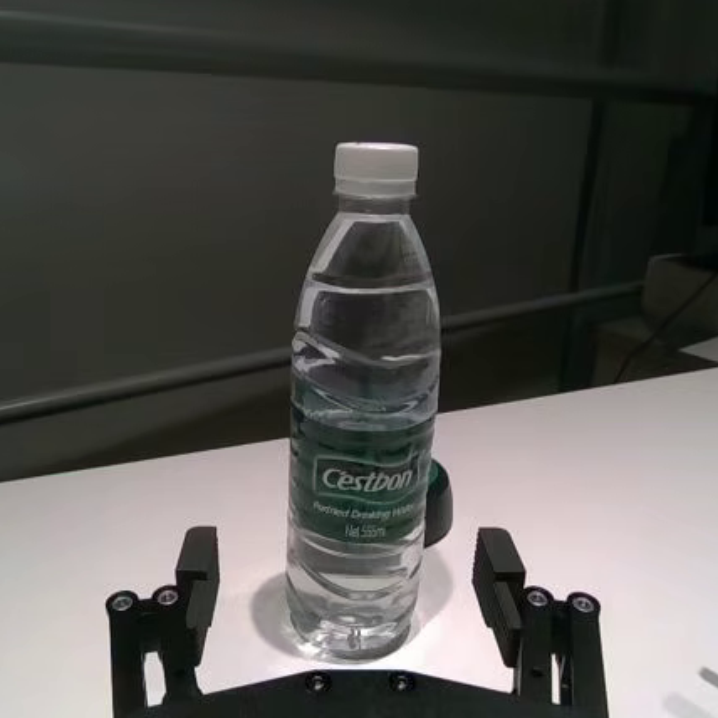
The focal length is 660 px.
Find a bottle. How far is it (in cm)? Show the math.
Location: (369, 327)
Edge pixels: (293, 397), (437, 404)
Apparent span = sqrt((437 - 293)^2 + (404 - 397)^2) = 144 px
Actual span: about 6.1 cm
Depth = focal length * actual span / apparent span = 660 * 6.1 / 144 = 28.0 cm
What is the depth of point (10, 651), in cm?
30.6
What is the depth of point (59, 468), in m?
0.905
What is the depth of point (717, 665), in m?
0.306
